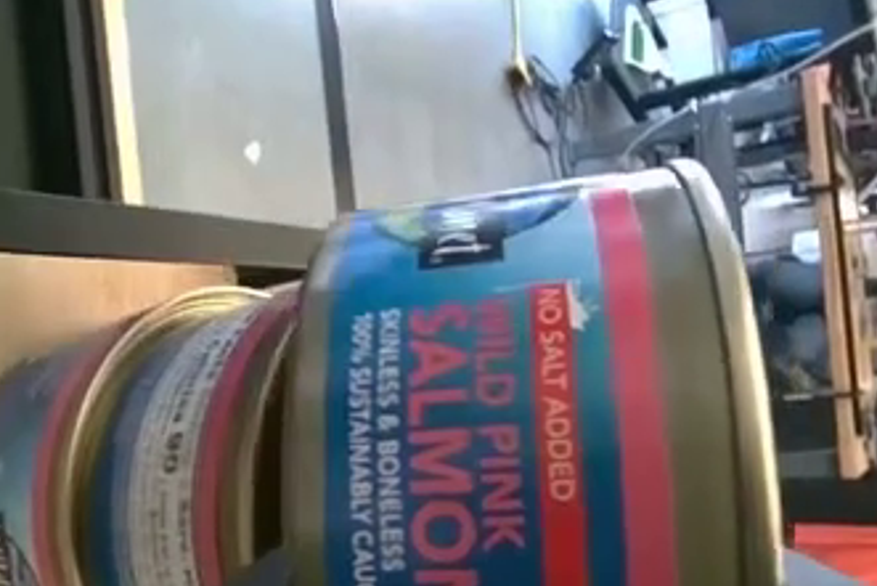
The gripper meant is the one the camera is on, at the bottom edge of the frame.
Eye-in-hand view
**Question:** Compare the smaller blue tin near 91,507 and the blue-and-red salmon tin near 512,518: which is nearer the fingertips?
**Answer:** The blue-and-red salmon tin.

